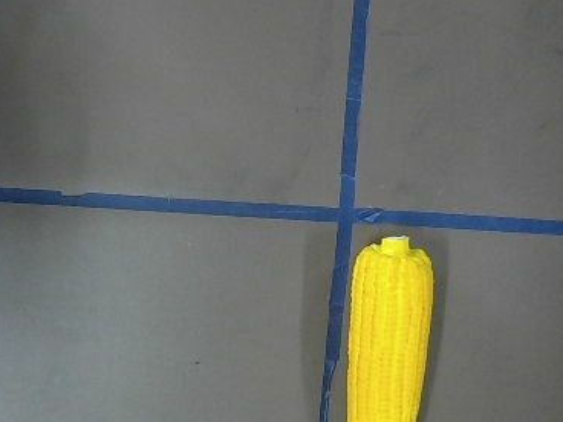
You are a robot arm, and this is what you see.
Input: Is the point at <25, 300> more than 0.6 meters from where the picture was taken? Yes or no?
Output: No.
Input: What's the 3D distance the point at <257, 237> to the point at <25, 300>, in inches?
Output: They're about 6.4 inches apart.
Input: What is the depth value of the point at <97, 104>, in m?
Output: Somewhere near 0.455 meters.
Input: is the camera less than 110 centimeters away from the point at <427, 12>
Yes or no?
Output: Yes.
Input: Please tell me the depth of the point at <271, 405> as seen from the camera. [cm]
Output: 48.9 centimeters or so.
